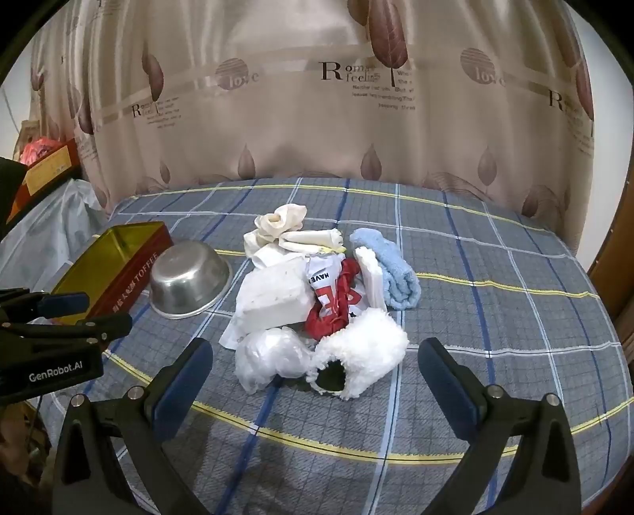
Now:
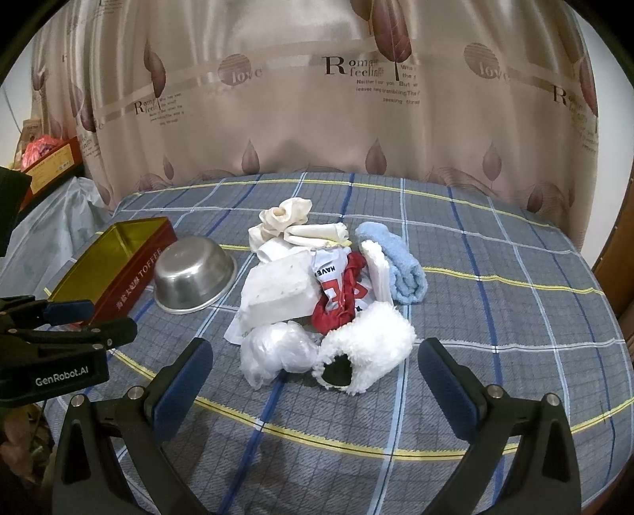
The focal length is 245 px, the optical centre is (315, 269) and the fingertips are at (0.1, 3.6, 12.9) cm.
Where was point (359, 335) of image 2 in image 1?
[353, 341]
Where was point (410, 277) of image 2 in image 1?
[404, 283]
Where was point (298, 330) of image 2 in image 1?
[292, 336]
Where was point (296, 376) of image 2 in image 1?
[291, 382]
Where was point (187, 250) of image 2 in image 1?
[183, 254]
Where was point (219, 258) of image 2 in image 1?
[214, 263]
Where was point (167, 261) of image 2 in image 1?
[162, 266]
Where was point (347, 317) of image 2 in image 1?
[341, 323]
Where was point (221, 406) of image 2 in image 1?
[217, 410]
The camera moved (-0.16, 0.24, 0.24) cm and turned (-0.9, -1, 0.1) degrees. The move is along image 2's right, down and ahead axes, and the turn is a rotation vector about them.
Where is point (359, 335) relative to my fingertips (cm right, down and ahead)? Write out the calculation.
Same point in image 1: (353, 341)
Lens distortion: small
With the camera's turn undone = (353, 341) rotated by (0.9, 1, -0.1) degrees = (357, 337)
Parallax in x = 357 - 359 = -2 px, too small to triangulate
Estimated depth ≈ 16.3 cm
Right of the camera ≈ 3.0 cm
Down from the camera ≈ 4.6 cm
From the fingertips = (right, down, depth) - fingertips = (3.0, 4.6, 16.3) - (0.1, 3.6, 12.9) = (2.9, 1.0, 3.4) cm
Would the fingertips close on that exact spot? no
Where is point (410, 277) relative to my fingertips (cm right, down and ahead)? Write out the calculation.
Same point in image 1: (404, 283)
Lens distortion: small
With the camera's turn undone = (404, 283) rotated by (0.9, 1, -0.1) degrees = (409, 279)
Parallax in y = 279 - 277 = 2 px, too small to triangulate
Estimated depth ≈ 23.1 cm
Right of the camera ≈ 9.5 cm
Down from the camera ≈ 0.9 cm
From the fingertips = (right, down, depth) - fingertips = (9.5, 0.9, 23.1) - (0.1, 3.6, 12.9) = (9.4, -2.7, 10.2) cm
Would the fingertips close on that exact spot? no
